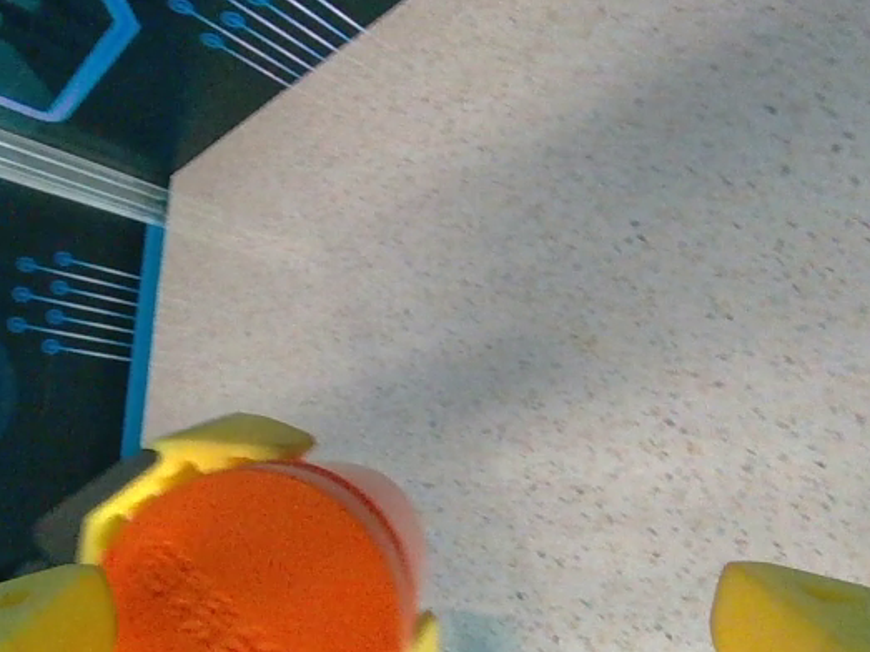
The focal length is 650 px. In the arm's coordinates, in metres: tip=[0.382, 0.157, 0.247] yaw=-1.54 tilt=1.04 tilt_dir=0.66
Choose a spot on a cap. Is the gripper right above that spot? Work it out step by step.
Cap: at (242, 624)
Spot straight below the gripper: (411, 597)
Error right in the image ≈ -0.020 m
Error up in the image ≈ -0.003 m
Image right, in the arm's axes = (cos(yaw), sin(yaw)) = (cos(-1.54), sin(-1.54)) = (0.031, -1.000)
Image up, in the arm's axes = (-sin(yaw), cos(yaw)) = (1.000, 0.031)
Move = error right * image right + error up * image up = -0.020 * (0.031, -1.000) + (-0.003) * (1.000, 0.031) = (-0.004, 0.020) m
New position = tip + move = (0.382, 0.157) + (-0.004, 0.020) = (0.378, 0.177) m
Length of the move = sqrt((-0.004)^2 + 0.020^2) = 0.02040 m
Lined up (within 0.02 m)? 0.02040 >= 0.02, so no
